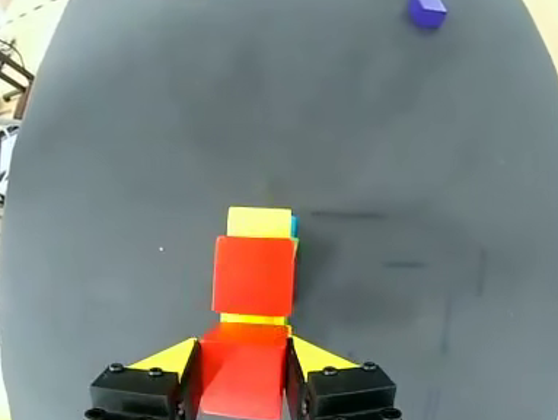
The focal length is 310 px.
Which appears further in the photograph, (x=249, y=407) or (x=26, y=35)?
(x=26, y=35)

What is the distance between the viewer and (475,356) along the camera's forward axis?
0.681 ft

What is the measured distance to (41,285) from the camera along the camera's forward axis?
234 millimetres

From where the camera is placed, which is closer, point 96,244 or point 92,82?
point 96,244

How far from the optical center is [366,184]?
23.6 centimetres

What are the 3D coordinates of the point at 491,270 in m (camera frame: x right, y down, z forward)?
(0.187, 0.049, 0.219)

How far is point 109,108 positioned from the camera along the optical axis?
10.20 inches

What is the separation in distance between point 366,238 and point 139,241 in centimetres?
18.3

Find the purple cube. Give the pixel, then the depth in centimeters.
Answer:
[426, 8], 23.1 centimeters

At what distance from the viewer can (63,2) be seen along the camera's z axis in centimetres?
124.1

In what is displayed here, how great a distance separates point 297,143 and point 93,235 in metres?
0.195

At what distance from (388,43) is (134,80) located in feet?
0.823

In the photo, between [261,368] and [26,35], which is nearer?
[261,368]

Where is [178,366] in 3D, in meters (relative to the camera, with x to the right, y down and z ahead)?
(-0.027, 0.043, 0.073)

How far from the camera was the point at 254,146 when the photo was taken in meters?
0.245

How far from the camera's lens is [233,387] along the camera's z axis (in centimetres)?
9.1

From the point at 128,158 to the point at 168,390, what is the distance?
23.5 centimetres

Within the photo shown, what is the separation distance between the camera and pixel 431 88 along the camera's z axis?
0.248 metres
